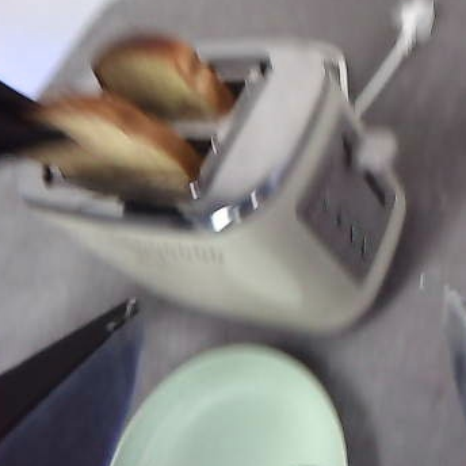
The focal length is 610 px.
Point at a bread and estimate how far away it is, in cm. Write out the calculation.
Pixel: (119, 151)
Edge pixels: (36, 109), (187, 185)
Size in the image = sqrt((187 - 36)**2 + (185 - 109)**2) = 169 px
Real size ~ 9.5 cm
Depth = focal length * real size / size in the image = 610 * 9.5 / 169 = 34.3 cm
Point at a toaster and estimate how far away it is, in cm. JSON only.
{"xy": [282, 236], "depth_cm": 36.0}
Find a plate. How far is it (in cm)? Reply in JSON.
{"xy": [240, 419], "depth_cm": 45.6}
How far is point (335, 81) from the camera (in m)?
0.38
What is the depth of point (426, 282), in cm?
46.7
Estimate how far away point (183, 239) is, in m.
0.36
